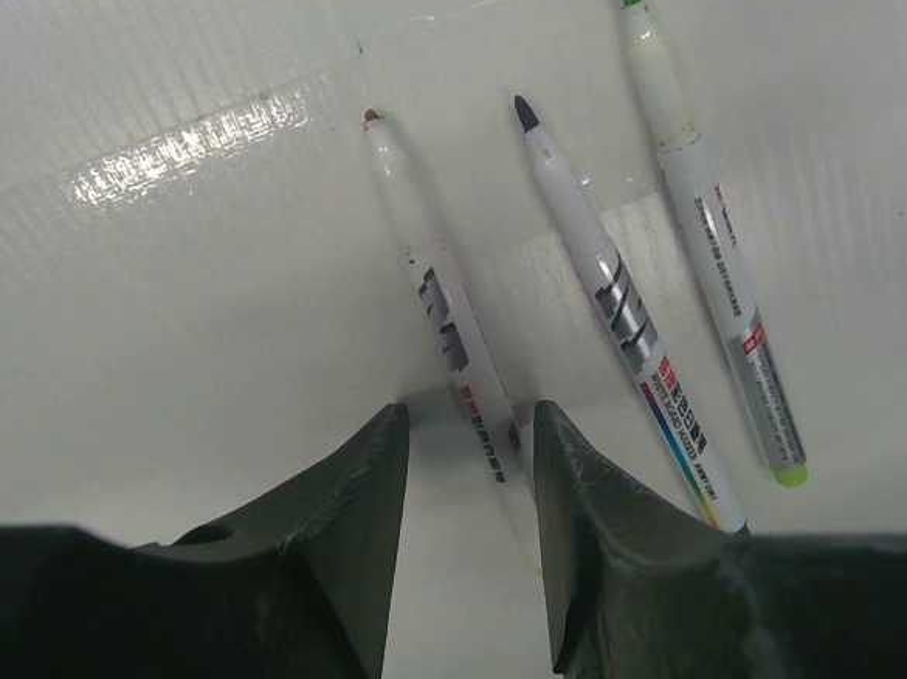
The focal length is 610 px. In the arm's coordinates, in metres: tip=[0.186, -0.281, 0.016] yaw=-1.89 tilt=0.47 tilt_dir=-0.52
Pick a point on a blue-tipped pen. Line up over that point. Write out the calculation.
Blue-tipped pen: at (614, 301)
Going straight down, the gripper lands at: (470, 413)
Gap right in the image ≈ 0.032 m
Gap up in the image ≈ 0.031 m
Image right, in the arm's axes = (cos(yaw), sin(yaw)) = (cos(-1.89), sin(-1.89)) = (-0.314, -0.949)
Image up, in the arm's axes = (-sin(yaw), cos(yaw)) = (0.949, -0.314)
Move = gap right × image right + gap up × image up = 0.032 × (-0.314, -0.949) + 0.031 × (0.949, -0.314) = (0.019, -0.040) m
Goal = tip + move = (0.186, -0.281) + (0.019, -0.040) = (0.205, -0.321) m
Length of the move = √(0.019² + (-0.040)²) = 0.044 m
Lined up before the move (within 0.02 m)? 0.044 ≥ 0.02, so no
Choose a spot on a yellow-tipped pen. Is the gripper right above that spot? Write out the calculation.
Yellow-tipped pen: at (442, 307)
Going straight down, the gripper lands at: (470, 413)
Gap right in the image ≈ -0.006 m
Gap up in the image ≈ 0.028 m
Image right, in the arm's axes = (cos(yaw), sin(yaw)) = (cos(-1.89), sin(-1.89)) = (-0.314, -0.949)
Image up, in the arm's axes = (-sin(yaw), cos(yaw)) = (0.949, -0.314)
Move = gap right × image right + gap up × image up = -0.006 × (-0.314, -0.949) + 0.028 × (0.949, -0.314) = (0.028, -0.003) m
Goal = tip + move = (0.186, -0.281) + (0.028, -0.003) = (0.214, -0.284) m
Length of the move = √(0.028² + (-0.003)²) = 0.028 m
Lined up (within 0.02 m)? 0.028 ≥ 0.02, so no
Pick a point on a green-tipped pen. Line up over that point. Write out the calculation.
Green-tipped pen: at (706, 214)
Going straight down, the gripper lands at: (470, 413)
Gap right in the image ≈ 0.051 m
Gap up in the image ≈ 0.050 m
Image right, in the arm's axes = (cos(yaw), sin(yaw)) = (cos(-1.89), sin(-1.89)) = (-0.314, -0.949)
Image up, in the arm's axes = (-sin(yaw), cos(yaw)) = (0.949, -0.314)
Move = gap right × image right + gap up × image up = 0.051 × (-0.314, -0.949) + 0.050 × (0.949, -0.314) = (0.031, -0.064) m
Goal = tip + move = (0.186, -0.281) + (0.031, -0.064) = (0.217, -0.345) m
Length of the move = √(0.031² + (-0.064)²) = 0.071 m
Lined up before the move (within 0.02 m)? 0.071 ≥ 0.02, so no
